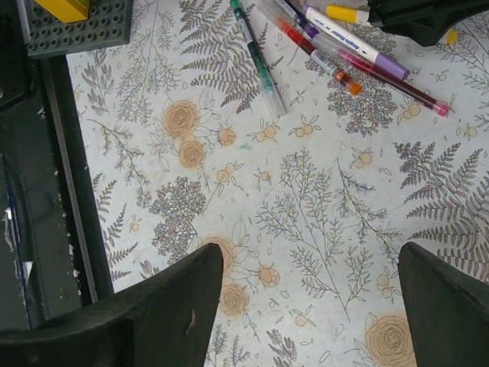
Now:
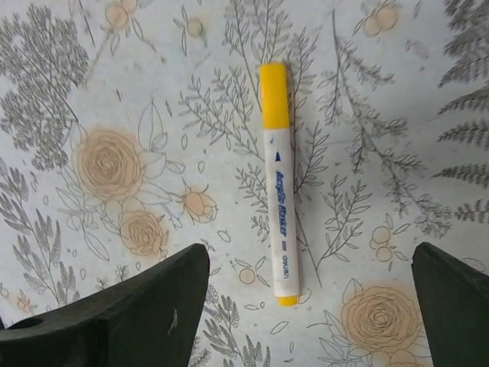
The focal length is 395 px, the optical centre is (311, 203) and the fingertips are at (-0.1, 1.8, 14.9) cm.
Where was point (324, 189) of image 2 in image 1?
[344, 255]
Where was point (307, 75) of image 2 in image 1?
[327, 192]
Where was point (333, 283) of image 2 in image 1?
[357, 318]
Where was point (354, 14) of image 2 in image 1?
[349, 158]
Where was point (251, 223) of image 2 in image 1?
[301, 283]
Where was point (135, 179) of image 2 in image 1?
[229, 264]
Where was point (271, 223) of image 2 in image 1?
[313, 281]
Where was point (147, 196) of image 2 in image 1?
[236, 274]
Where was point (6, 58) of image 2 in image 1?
[161, 205]
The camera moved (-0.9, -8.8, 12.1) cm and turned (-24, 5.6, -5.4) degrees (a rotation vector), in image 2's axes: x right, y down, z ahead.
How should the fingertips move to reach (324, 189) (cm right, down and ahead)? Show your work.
Match in image 1: (344, 255)
Lens distortion: small
Without the rotation = (344, 255) rotated by (24, -5.6, 5.4) degrees = (308, 87)
Shift in y = 87 − 189 = -102 px
Pixels from centre = 87 − 203 = -116 px
Depth = (focal length × move down − pixels from centre × move ahead) ÷ shift = (395 × (-8.8) − (-116) × 12.1) ÷ (-102) = (-3476 − (-1403.6)) ÷ (-102) = -2072.4 ÷ (-102) = 20.3 cm
Right of the camera = (x − centre x) × depth ÷ focal length = (324 − 311) × 20.3 ÷ 395 = 0.7 cm
Down from the camera = (y − centre y) × depth ÷ focal length = (189 − 203) × 20.3 ÷ 395 = -0.7 cm
From the fingertips = (right, down, depth) − fingertips = (0.7, -0.7, 20.3) − (-0.1, 1.8, 14.9) = (0.8, -2.5, 5.4) cm
If I closed now, would that point be between the fingertips? no
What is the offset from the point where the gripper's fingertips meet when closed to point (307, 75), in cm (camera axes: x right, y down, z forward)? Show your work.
Match in image 1: (327, 192)
Lens distortion: small
Without the rotation = (327, 192) rotated by (24, -5.6, 5.4) degrees = (297, 14)
Shift in y = 14 − 75 = -61 px
Pixels from centre = 14 − 203 = -189 px
Depth = (focal length × move down − pixels from centre × move ahead) ÷ shift = (395 × (-8.8) − (-189) × 12.1) ÷ (-61) = (-3476 − (-2286.9)) ÷ (-61) = -1189.1 ÷ (-61) = 19.5 cm
Right of the camera = (x − centre x) × depth ÷ focal length = (307 − 311) × 19.5 ÷ 395 = -0.2 cm
Down from the camera = (y − centre y) × depth ÷ focal length = (75 − 203) × 19.5 ÷ 395 = -6.3 cm
From the fingertips = (right, down, depth) − fingertips = (-0.2, -6.3, 19.5) − (-0.1, 1.8, 14.9) = (-0.1, -8.1, 4.6) cm
If I closed now, would that point be between the fingertips? no
